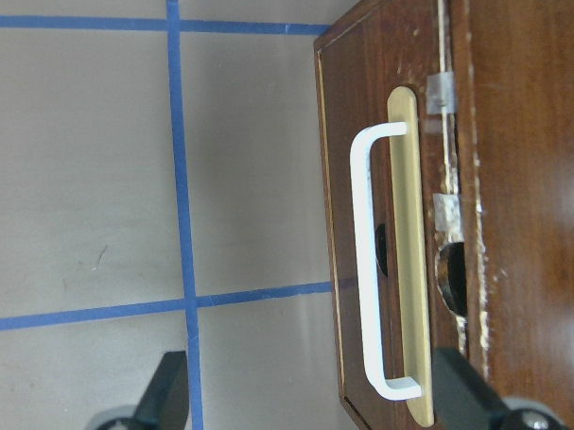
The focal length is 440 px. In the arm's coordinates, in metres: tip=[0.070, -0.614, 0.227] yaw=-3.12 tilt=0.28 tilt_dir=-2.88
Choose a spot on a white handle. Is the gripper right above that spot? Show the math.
White handle: at (405, 387)
Where the gripper would land: (219, 259)
Error right in the picture ≈ 0.085 m
Error up in the picture ≈ -0.056 m
Picture right, in the arm's axes = (cos(yaw), sin(yaw)) = (cos(-3.12), sin(-3.12)) = (-1.000, -0.022)
Picture up, in the arm's axes = (-sin(yaw), cos(yaw)) = (0.022, -1.000)
Move = error right × picture right + error up × picture up = 0.085 × (-1.000, -0.022) + (-0.056) × (0.022, -1.000) = (-0.086, 0.054) m
Goal = tip + move = (0.070, -0.614) + (-0.086, 0.054) = (-0.016, -0.560) m
Distance to move = √((-0.086)² + 0.054²) = 0.102 m
Lined up (within 0.02 m)? 0.102 ≥ 0.02, so no
